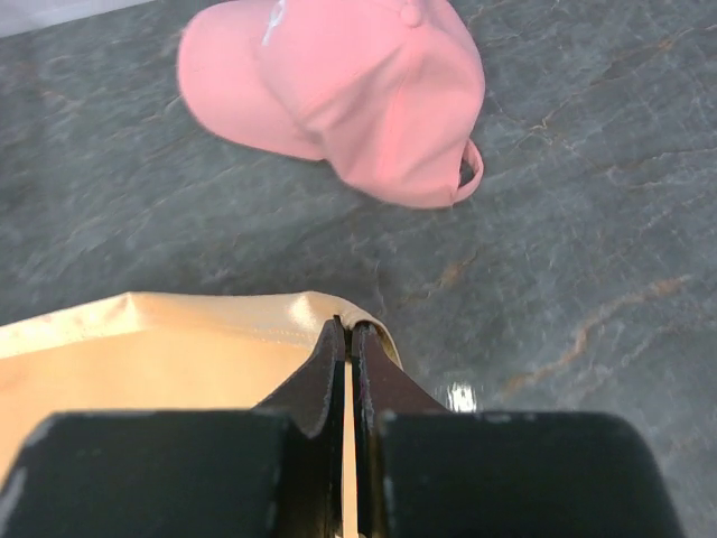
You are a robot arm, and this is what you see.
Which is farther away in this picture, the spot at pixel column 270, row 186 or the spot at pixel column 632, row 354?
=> the spot at pixel column 270, row 186
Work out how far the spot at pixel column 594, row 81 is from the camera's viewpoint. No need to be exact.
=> 15 in
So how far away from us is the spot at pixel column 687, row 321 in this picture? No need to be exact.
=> 13 in
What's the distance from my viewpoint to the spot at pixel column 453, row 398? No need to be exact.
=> 14 in
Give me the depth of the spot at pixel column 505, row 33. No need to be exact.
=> 16 in
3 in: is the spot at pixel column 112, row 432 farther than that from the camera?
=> nope
